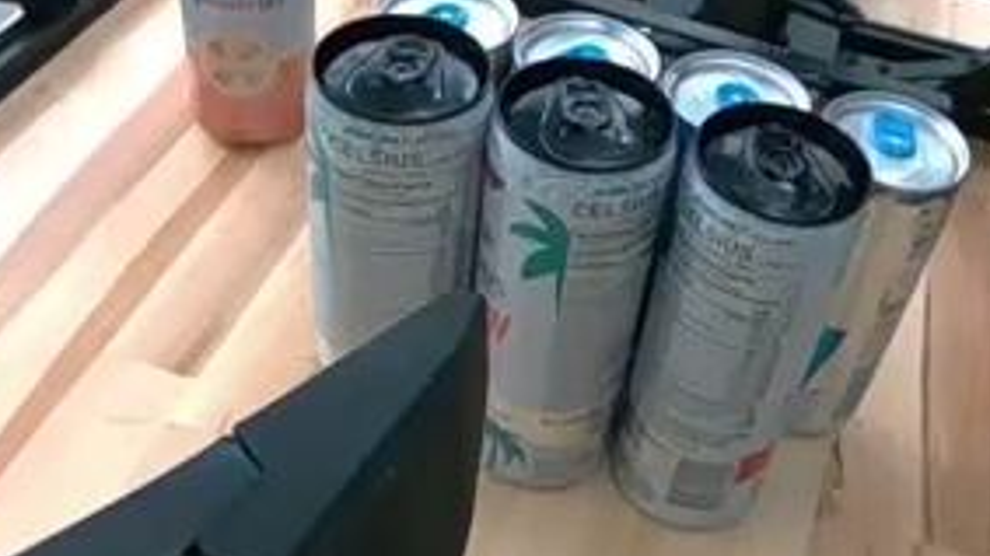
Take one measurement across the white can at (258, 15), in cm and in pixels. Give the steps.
True span ≈ 6.1 cm
Edges: (183, 15), (313, 15)
Span in the image = 313 − 183 = 130 px
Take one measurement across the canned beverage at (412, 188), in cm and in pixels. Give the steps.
True span ≈ 5.2 cm
Edges: (313, 188), (481, 188)
Span in the image = 481 − 313 = 168 px
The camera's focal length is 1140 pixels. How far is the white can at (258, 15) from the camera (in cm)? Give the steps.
Depth = focal length × true span ÷ span in the image = 1140 × 6.1 ÷ 130 = 53.5 cm
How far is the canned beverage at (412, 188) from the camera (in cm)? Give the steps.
Depth = focal length × true span ÷ span in the image = 1140 × 5.2 ÷ 168 = 35.3 cm
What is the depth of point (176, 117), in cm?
60.7
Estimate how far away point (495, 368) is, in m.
0.38
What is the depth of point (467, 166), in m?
0.34
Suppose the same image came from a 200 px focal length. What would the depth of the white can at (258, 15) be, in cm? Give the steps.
Depth = focal length × true span ÷ span in the image = 200 × 6.1 ÷ 130 = 9.4 cm
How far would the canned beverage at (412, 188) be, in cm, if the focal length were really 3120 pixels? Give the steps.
Depth = focal length × true span ÷ span in the image = 3120 × 5.2 ÷ 168 = 96.6 cm
